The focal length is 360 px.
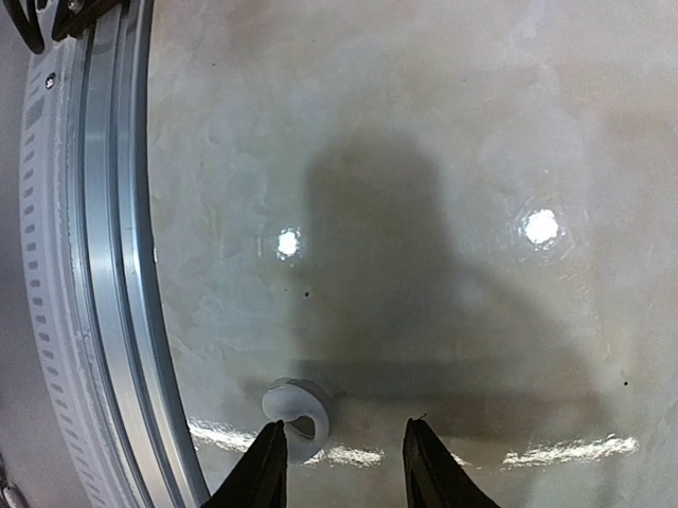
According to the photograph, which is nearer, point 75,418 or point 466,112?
point 466,112

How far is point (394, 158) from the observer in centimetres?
9.5

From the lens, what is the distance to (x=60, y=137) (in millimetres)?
146

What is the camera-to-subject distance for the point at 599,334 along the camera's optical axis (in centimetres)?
8.0

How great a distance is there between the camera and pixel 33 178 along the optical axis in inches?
6.23

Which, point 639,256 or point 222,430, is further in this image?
point 222,430

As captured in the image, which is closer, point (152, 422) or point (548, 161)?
point (548, 161)

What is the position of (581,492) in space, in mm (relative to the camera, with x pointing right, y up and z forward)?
(79, -79, 82)

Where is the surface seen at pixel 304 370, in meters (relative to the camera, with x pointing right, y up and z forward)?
(-0.011, -0.037, 0.109)

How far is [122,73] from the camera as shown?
128mm

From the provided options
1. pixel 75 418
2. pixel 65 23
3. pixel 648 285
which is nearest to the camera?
pixel 648 285

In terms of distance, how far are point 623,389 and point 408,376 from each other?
6.6cm

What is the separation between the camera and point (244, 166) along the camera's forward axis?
110 millimetres

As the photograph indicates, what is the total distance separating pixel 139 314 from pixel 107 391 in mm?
58

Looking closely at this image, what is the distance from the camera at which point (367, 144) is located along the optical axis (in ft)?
0.318

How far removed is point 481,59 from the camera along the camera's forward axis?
0.276 feet

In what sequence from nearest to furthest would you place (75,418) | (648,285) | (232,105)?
1. (648,285)
2. (232,105)
3. (75,418)

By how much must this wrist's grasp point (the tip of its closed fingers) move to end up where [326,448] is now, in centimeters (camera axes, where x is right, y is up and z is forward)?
(-0.6, -1.3, 1.6)

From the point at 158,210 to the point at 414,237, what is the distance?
0.094m

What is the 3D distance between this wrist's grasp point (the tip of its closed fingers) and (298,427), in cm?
2.3

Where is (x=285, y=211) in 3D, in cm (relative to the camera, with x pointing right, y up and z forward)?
(-1.6, 1.2, 10.6)

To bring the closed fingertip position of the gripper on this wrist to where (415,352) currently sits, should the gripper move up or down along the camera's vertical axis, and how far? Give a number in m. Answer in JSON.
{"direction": "up", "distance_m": 0.025}

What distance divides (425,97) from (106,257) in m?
0.142

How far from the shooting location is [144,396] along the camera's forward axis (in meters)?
0.136

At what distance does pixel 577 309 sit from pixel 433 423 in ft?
0.173

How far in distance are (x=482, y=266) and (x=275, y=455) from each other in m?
0.071

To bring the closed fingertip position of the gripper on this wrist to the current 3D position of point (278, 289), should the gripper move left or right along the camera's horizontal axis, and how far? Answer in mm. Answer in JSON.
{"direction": "left", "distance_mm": 20}
